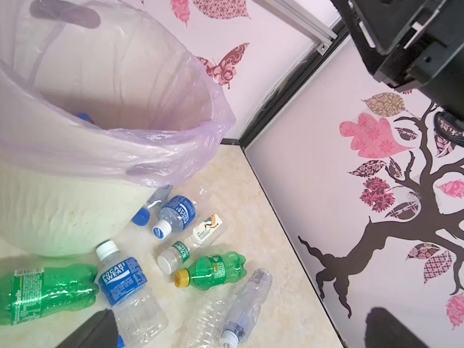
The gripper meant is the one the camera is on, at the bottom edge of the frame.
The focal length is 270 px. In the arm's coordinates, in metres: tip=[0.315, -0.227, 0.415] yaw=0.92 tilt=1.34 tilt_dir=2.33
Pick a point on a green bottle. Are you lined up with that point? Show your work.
Green bottle: at (29, 293)
Where the gripper would land if it went straight down: below the image
Offset right in the image ≈ -0.082 m
Offset up in the image ≈ 0.117 m
Image right, in the arm's axes = (cos(yaw), sin(yaw)) = (cos(0.92), sin(0.92)) = (0.606, 0.796)
Image up, in the arm's axes = (-sin(yaw), cos(yaw)) = (-0.796, 0.606)
Move = offset right × image right + offset up × image up = -0.082 × (0.606, 0.796) + 0.117 × (-0.796, 0.606) = (-0.143, 0.006) m
New position = tip + move = (0.315, -0.227) + (-0.143, 0.006) = (0.172, -0.221) m
Distance to move = √((-0.143)² + 0.006²) = 0.143 m
Lined up (within 0.02 m)? 0.143 ≥ 0.02, so no
